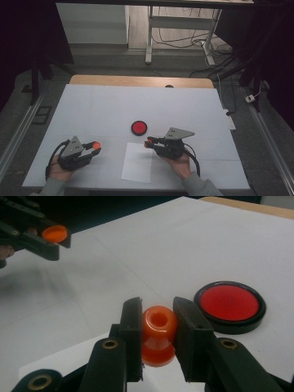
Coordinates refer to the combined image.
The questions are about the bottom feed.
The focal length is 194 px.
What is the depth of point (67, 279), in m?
0.31
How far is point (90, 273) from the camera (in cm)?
30.9
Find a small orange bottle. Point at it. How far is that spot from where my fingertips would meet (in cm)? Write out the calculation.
Where the fingertips would meet: pixel (155, 317), depth ≈ 11.2 cm
Small orange bottle: pixel (159, 333), depth ≈ 9.0 cm
Forward = object depth − fingertip depth = 9.0 − 11.2 = -2.2 cm
Right of the fingertips ≈ 0.0 cm
Down from the fingertips ≈ 0.6 cm
Straight-line distance = √(forward² + right² + down²) = √((-2.2)² + 0.0² + 0.6²) = 2.3 cm
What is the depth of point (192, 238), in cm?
34.5
